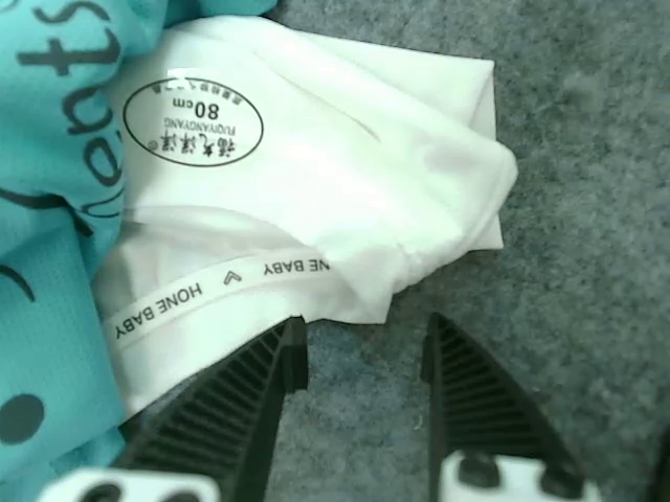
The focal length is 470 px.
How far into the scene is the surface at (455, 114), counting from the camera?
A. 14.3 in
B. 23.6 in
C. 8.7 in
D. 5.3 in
D
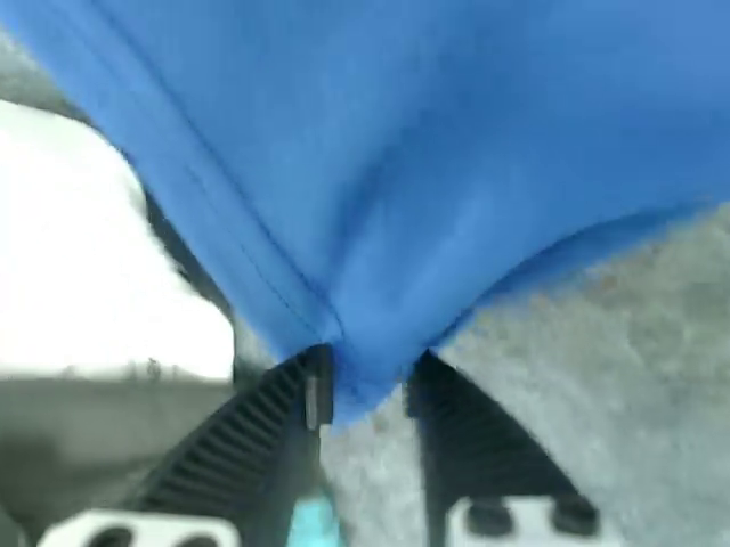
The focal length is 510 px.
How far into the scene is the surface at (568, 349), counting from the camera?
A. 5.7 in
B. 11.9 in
A
